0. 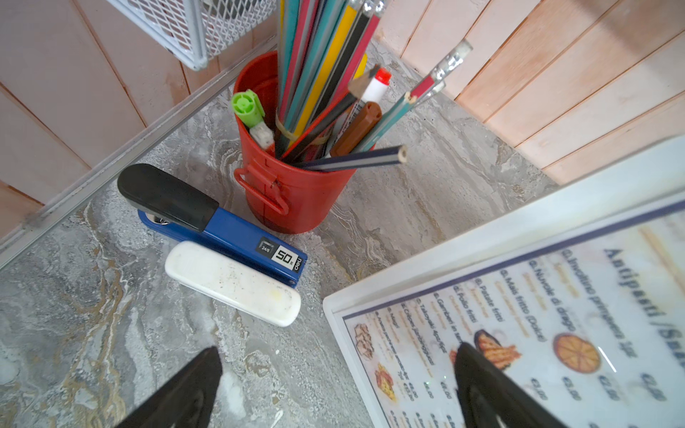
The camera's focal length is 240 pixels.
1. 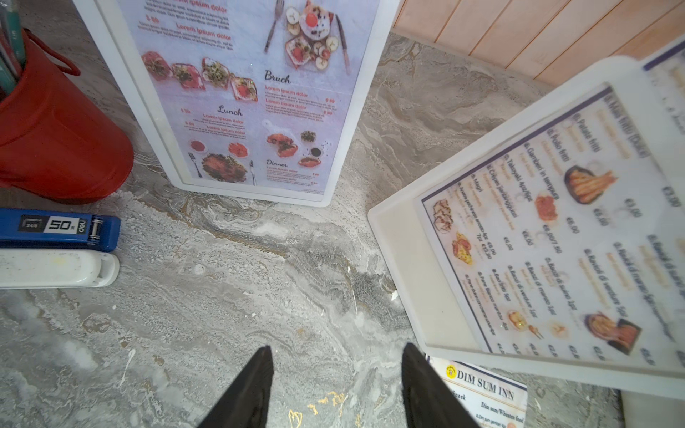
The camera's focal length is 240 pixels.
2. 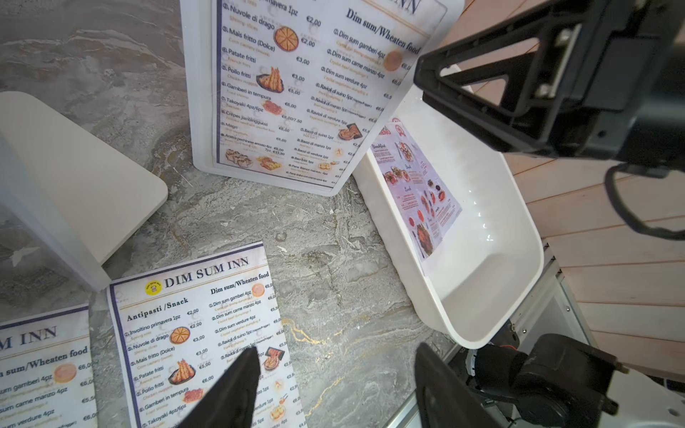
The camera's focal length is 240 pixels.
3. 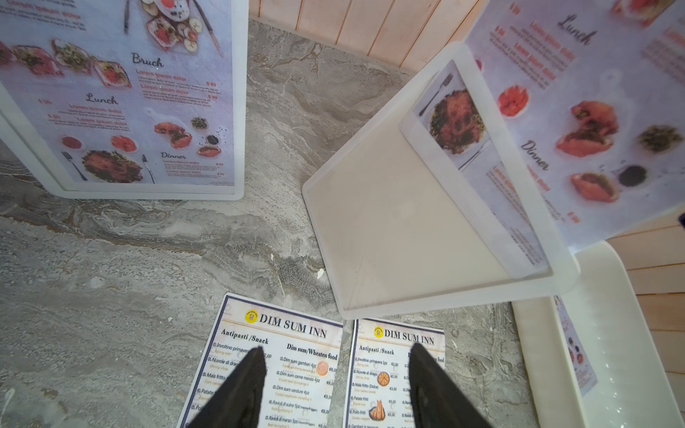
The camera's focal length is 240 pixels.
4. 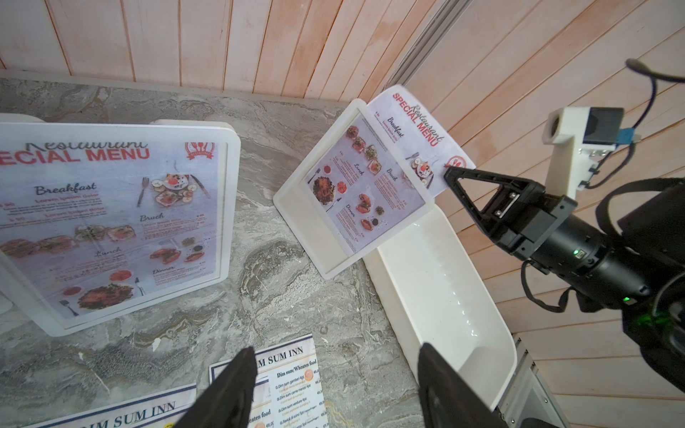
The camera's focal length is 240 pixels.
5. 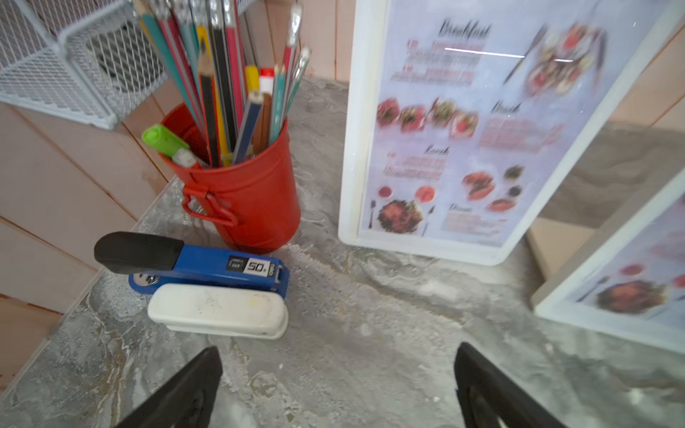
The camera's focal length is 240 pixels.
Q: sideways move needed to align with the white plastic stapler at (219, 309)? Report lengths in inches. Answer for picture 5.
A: left by 3.5 in
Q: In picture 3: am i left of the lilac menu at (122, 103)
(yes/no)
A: no
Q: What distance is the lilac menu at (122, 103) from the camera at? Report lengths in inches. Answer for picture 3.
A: 6.8 in
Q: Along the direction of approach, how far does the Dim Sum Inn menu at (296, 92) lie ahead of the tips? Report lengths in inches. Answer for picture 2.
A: 5.6 in
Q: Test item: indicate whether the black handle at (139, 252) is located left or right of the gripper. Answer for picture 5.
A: left
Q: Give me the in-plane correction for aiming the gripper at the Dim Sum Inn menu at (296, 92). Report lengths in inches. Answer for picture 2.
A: left by 1.2 in / up by 3.4 in
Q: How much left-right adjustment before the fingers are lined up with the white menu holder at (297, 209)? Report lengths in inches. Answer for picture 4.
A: left by 2.5 in
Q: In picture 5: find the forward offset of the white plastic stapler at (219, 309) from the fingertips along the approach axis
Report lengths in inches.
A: 2.8 in
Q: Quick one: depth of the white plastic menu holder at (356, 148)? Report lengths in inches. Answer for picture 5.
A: 7.5 in
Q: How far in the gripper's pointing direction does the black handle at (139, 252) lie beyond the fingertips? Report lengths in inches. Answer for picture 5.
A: 3.8 in
